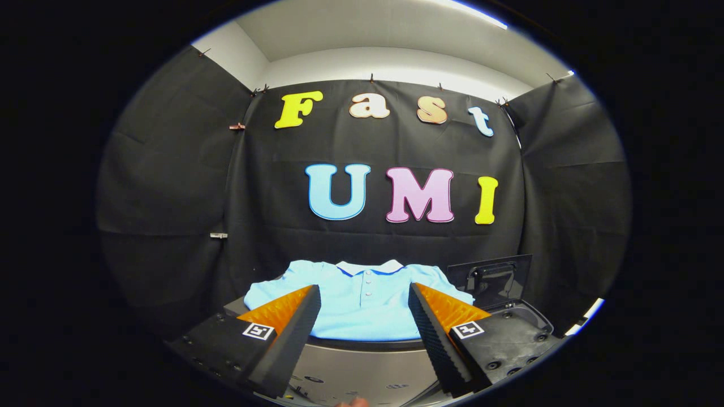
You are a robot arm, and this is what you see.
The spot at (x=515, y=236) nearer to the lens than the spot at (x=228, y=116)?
no

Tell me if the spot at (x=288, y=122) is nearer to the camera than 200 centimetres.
yes

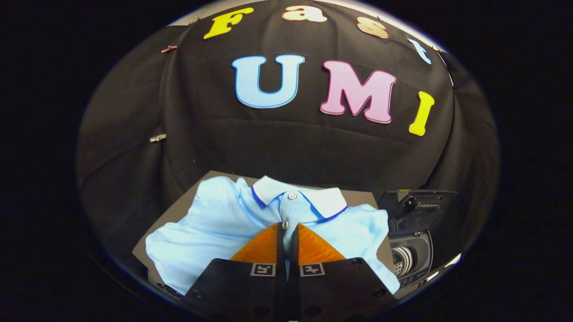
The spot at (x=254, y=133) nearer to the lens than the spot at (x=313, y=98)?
no

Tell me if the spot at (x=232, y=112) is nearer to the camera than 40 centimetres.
no

